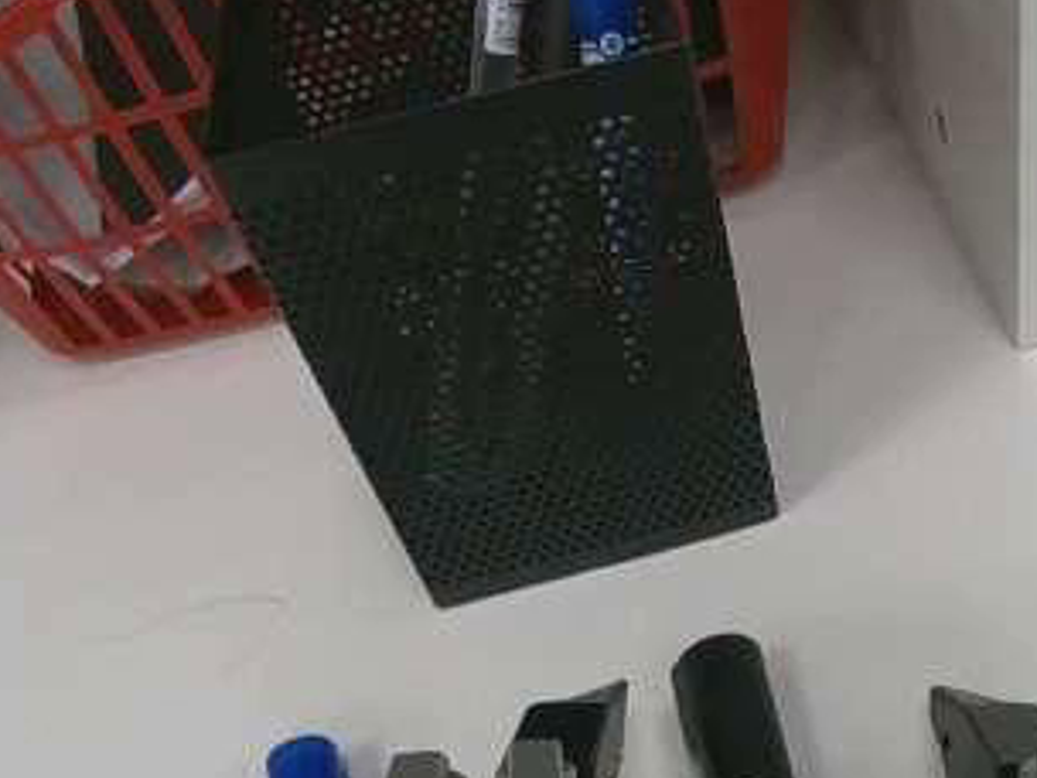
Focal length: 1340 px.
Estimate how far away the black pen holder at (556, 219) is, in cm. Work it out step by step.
Physical size ≈ 6.9 cm
Edge pixels: (277, 293), (709, 180)
Size in the image = sqrt((709 - 277)^2 + (293 - 180)^2) = 447 px
Depth = focal length * physical size / size in the image = 1340 * 6.9 / 447 = 20.7 cm
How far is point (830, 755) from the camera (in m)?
0.232
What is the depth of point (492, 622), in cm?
26.2
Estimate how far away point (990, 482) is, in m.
0.266
